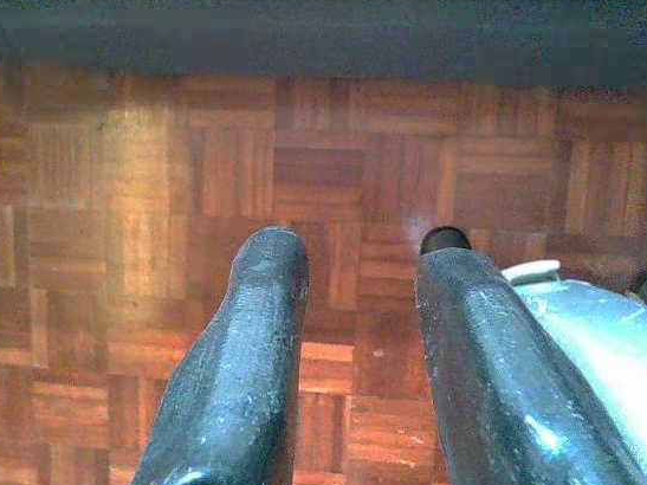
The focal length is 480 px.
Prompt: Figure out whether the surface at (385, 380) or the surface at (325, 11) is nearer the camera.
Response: the surface at (325, 11)

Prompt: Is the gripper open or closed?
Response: It is open.

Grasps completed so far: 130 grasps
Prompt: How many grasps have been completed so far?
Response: So far, 130 grasps have been completed.

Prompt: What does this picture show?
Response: Two dark, shiny gripper fingers reach over a reddish-brown wooden parquet floor, with a pale rounded object at the right and a dark band along the top.

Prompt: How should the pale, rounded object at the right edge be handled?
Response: Approach it slowly and grip it gently, since only part of it is in view and its material is unclear.

